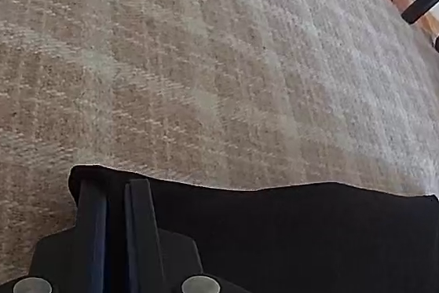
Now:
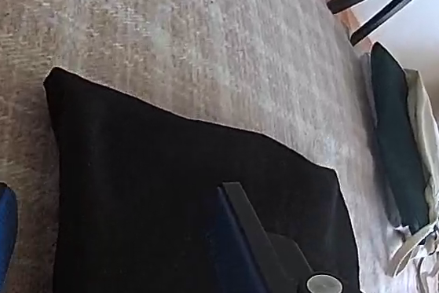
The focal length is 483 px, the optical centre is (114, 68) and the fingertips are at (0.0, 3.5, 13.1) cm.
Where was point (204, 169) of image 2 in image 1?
[278, 239]
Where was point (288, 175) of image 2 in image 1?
[373, 219]
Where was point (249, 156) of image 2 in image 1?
[330, 212]
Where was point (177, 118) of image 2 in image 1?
[226, 188]
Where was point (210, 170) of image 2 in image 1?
[286, 237]
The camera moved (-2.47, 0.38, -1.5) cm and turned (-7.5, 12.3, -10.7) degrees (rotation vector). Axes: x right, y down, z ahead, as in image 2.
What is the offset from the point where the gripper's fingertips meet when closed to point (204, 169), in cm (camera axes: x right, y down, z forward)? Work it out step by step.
In image 1: (278, 239)
Lens distortion: too large to triangulate
Depth by eye ≈ 17.4 cm
Right of the camera = (x - centre x) · depth / focal length = (204 - 114) · 17.4 / 483 = 3.2 cm
Down from the camera = (y - centre y) · depth / focal length = (169 - 68) · 17.4 / 483 = 3.6 cm
Offset = (right, down, depth) - fingertips = (3.2, 3.6, 17.4) - (0.0, 3.5, 13.1) = (3.2, 0.1, 4.3) cm
Is that point where the fingertips would close? no
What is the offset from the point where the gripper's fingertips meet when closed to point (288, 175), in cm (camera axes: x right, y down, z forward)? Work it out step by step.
In image 1: (373, 219)
Lens distortion: too large to triangulate
Depth by eye ≈ 22.0 cm
Right of the camera ≈ 8.5 cm
Down from the camera ≈ 5.2 cm
Offset = (right, down, depth) - fingertips = (8.5, 5.2, 22.0) - (0.0, 3.5, 13.1) = (8.5, 1.7, 8.9) cm
Is that point where the fingertips would close? no
